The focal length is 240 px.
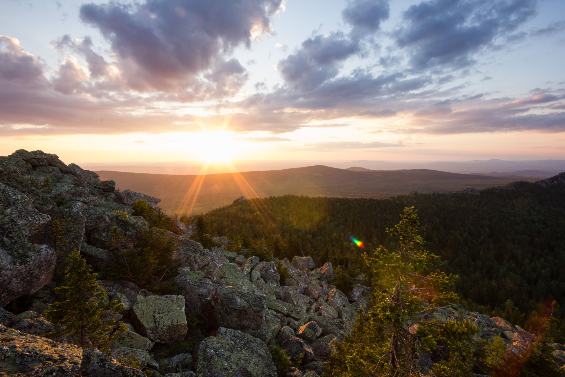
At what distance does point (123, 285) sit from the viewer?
54.4 ft

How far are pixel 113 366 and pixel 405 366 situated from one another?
10942 mm

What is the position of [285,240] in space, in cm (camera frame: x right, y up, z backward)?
(77, -1577, -7288)

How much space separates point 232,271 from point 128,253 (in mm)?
9022

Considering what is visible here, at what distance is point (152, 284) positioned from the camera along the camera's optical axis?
1736 cm

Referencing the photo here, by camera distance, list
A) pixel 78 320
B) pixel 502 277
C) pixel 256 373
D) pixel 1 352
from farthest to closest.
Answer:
pixel 502 277 > pixel 256 373 > pixel 78 320 > pixel 1 352

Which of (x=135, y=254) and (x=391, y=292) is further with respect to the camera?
(x=135, y=254)

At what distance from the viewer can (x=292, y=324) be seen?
69.0 feet

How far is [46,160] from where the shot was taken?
24.5m

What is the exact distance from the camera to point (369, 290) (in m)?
38.8

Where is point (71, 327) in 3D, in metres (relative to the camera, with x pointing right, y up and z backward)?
(-8.39, -5.54, -9.49)

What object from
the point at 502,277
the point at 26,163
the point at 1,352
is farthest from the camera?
the point at 502,277

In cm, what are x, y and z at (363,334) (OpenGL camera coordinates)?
(561, -1008, -1652)

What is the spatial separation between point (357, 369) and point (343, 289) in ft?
97.6

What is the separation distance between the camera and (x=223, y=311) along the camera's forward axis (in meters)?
16.0

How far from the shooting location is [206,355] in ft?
41.3

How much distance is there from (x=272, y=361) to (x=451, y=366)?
1411 centimetres

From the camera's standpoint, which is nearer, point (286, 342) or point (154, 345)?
point (154, 345)

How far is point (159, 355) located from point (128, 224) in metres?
10.7

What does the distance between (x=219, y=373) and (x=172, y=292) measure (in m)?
7.67

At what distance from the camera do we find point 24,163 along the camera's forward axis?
22156 millimetres

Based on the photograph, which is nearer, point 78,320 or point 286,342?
point 78,320

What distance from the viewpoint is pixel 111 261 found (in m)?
17.1
